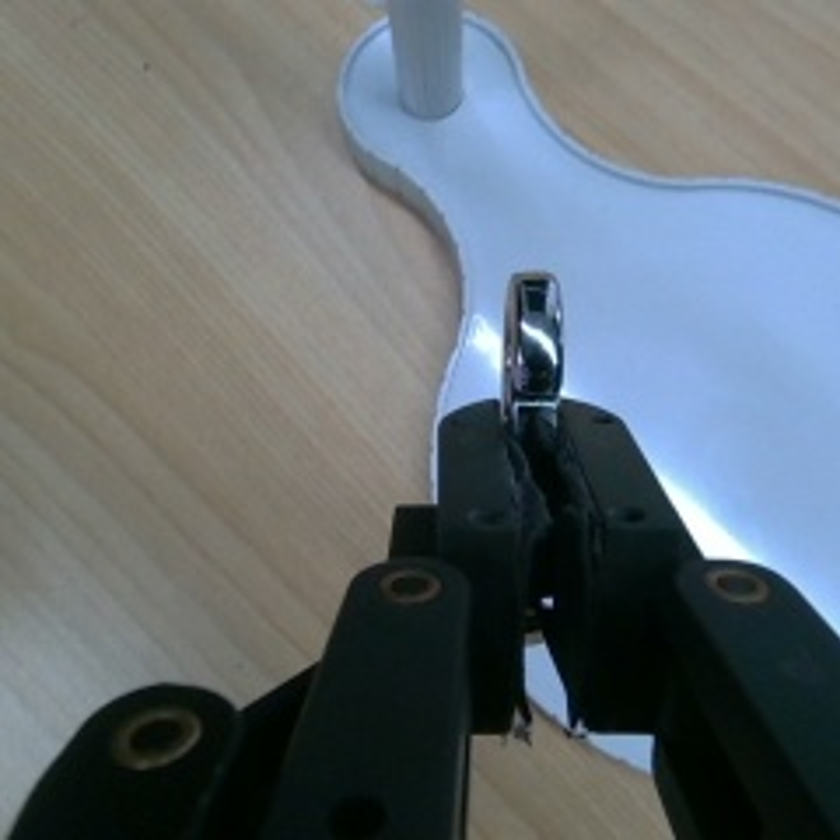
* **the small shiny metal clasp at 537,313 span:** 1.9cm.
* **the white stand at 799,358 or the small shiny metal clasp at 537,313 farther away:** The white stand.
